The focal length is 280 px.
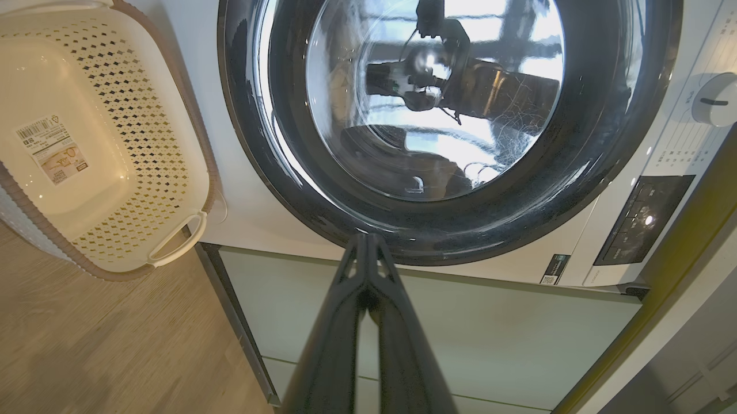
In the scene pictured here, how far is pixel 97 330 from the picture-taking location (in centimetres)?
43.0

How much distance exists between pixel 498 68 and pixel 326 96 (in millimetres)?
220

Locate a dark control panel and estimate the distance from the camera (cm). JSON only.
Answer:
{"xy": [644, 218], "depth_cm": 36.7}

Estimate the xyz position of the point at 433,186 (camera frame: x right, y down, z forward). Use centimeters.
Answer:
(9.8, -2.1, 41.4)

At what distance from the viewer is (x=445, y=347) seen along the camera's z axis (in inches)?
23.49

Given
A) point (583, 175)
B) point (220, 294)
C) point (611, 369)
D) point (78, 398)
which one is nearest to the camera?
point (583, 175)

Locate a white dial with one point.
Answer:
(713,100)

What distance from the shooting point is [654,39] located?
24.8cm

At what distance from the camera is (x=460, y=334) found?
1.847ft

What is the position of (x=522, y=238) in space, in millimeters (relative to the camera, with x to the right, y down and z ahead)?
(210, 51, 378)

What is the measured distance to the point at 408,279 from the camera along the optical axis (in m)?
0.51

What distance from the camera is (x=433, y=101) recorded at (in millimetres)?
367

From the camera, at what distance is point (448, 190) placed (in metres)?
0.41

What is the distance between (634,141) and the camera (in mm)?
287

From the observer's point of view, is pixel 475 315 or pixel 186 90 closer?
pixel 186 90

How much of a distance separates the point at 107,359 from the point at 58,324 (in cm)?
11.6

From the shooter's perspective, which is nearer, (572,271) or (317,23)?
(317,23)

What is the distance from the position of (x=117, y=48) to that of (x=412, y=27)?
382mm

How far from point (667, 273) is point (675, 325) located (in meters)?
0.10
